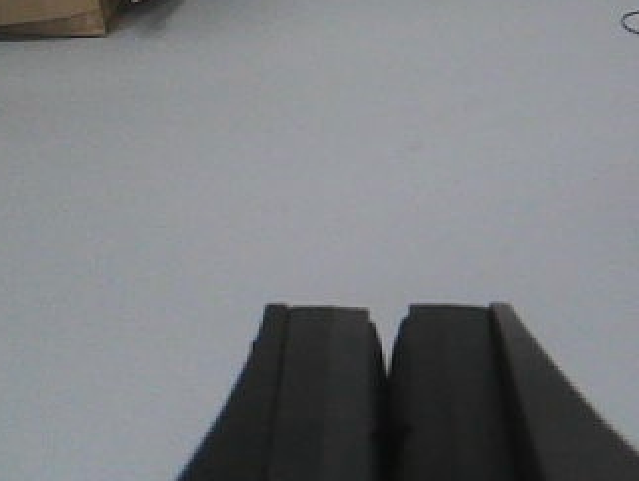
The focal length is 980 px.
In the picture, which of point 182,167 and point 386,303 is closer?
point 386,303

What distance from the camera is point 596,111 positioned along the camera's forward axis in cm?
187.0

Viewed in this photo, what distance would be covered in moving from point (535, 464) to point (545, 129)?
178.5 cm

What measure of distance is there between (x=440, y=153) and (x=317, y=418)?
1683 mm

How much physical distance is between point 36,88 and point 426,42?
81.9cm

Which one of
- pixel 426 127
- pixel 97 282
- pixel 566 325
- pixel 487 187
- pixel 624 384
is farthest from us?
pixel 426 127

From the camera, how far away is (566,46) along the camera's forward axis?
208.8 cm

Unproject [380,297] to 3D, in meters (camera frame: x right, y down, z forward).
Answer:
(0.090, 0.083, 1.454)

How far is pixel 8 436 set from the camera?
129.4 centimetres

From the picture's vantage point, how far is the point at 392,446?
110 millimetres

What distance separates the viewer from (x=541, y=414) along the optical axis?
107mm

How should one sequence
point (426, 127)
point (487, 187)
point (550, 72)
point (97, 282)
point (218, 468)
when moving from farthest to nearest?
1. point (550, 72)
2. point (426, 127)
3. point (487, 187)
4. point (97, 282)
5. point (218, 468)

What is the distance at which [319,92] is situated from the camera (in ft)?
6.41

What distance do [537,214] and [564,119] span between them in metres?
0.32

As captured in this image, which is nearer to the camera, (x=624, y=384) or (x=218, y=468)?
(x=218, y=468)

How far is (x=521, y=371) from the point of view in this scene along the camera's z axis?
115 mm

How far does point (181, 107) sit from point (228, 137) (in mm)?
149

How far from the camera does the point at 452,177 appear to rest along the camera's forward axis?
1707 millimetres

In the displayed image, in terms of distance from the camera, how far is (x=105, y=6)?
2.16m

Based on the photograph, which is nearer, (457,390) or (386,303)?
(457,390)

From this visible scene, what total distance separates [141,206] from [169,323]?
29.4 cm

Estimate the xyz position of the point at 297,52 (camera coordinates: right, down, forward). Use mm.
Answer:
(-49, -405, 2093)

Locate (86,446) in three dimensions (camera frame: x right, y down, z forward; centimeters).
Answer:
(-28.4, 24.8, 127.5)
